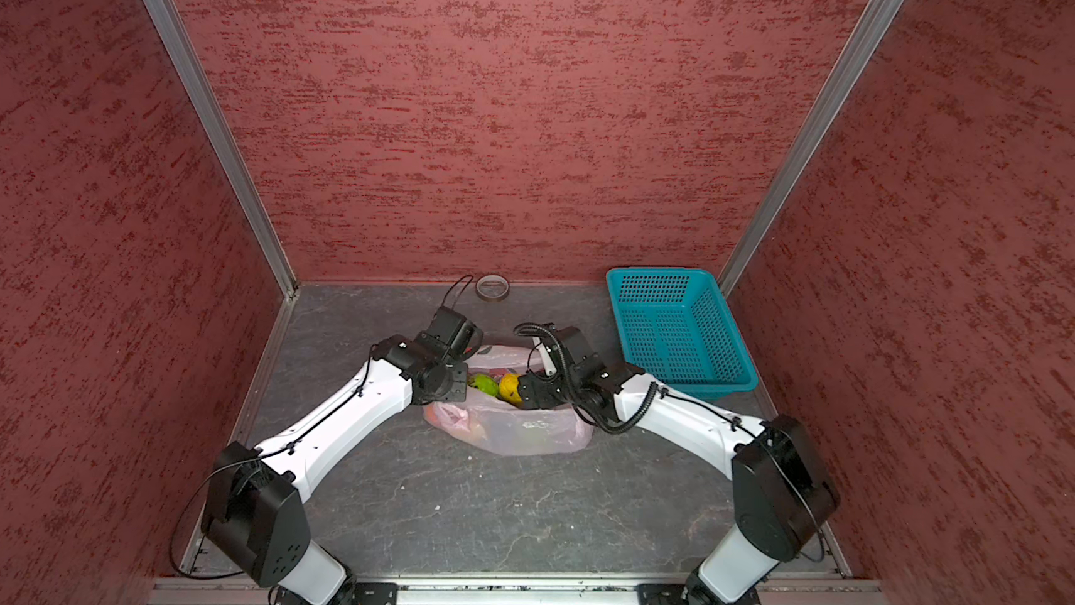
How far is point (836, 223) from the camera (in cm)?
89.1
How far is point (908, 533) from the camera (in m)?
0.727
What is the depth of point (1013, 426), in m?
0.587
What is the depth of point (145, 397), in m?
0.745
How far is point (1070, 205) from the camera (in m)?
0.533
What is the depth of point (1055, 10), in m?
0.550
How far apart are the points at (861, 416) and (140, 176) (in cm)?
130.6
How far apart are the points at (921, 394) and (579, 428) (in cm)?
52.7
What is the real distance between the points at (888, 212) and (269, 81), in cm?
113.2
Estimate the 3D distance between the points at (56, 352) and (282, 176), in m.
0.578
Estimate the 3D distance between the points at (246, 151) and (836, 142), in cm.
120.5
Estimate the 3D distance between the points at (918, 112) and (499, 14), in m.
0.693
